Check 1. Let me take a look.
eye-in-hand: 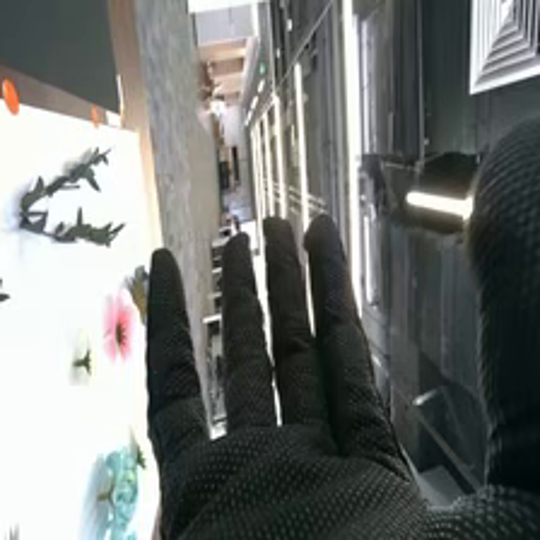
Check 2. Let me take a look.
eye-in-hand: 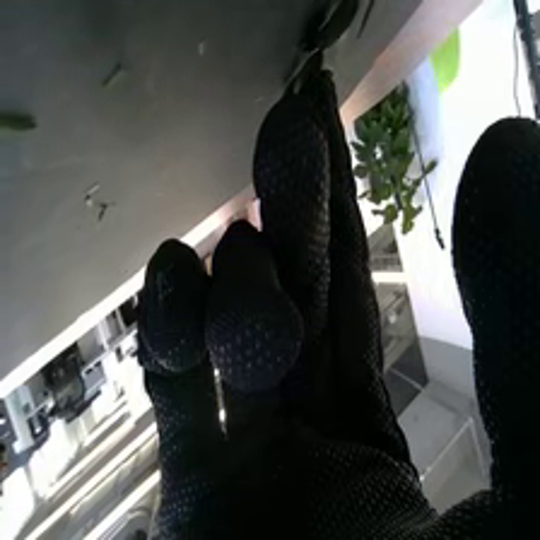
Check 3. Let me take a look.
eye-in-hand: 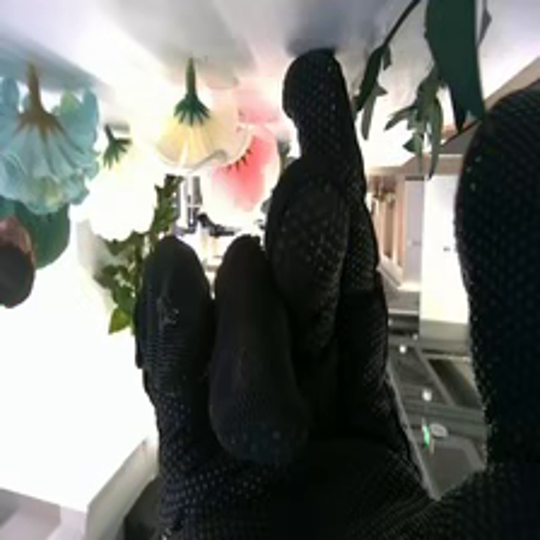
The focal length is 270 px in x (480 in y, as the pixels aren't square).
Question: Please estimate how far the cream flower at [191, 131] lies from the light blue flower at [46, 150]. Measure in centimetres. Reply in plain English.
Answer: The actual distance between the cream flower at [191, 131] and the light blue flower at [46, 150] is close to 6.6 cm.

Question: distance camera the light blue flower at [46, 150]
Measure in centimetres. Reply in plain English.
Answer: The light blue flower at [46, 150] sits 11.7 cm from the camera.

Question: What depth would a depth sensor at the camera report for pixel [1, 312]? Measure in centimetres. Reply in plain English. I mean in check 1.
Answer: From where the picture was taken, pixel [1, 312] is about 17.7 cm away.

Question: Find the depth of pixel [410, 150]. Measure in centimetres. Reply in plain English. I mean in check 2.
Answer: Pixel [410, 150] appears at a camera distance of 250.0 cm.

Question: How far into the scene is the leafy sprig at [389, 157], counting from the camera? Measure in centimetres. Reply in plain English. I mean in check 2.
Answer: Judging by eye, the leafy sprig at [389, 157] is 256.7 cm from the camera.

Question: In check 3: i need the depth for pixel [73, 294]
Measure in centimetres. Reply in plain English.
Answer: The z-distance from the camera to pixel [73, 294] is 267.1 cm.

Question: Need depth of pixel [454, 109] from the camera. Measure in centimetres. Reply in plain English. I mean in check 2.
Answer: Pixel [454, 109] lies at roughly 223.3 cm from the camera.

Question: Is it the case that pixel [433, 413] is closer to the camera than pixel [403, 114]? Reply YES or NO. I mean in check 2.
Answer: NO.

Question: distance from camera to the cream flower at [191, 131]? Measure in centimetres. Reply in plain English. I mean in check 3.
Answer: Relative to the camera, the cream flower at [191, 131] sits at a depth of 10.8 cm.

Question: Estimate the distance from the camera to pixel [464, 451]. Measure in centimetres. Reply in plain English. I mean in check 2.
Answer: Pixel [464, 451] appears at a camera distance of 269.4 cm.

